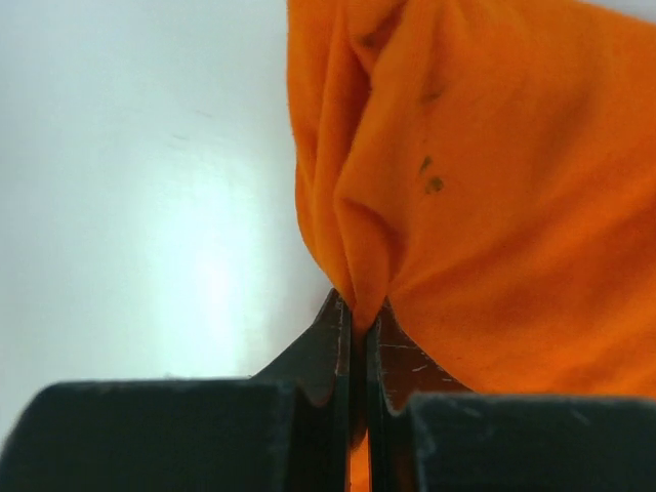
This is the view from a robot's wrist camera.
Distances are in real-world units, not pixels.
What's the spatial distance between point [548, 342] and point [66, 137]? 8.0 in
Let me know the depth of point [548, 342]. 6.0 in
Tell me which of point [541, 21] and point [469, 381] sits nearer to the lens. point [541, 21]
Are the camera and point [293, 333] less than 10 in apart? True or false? true
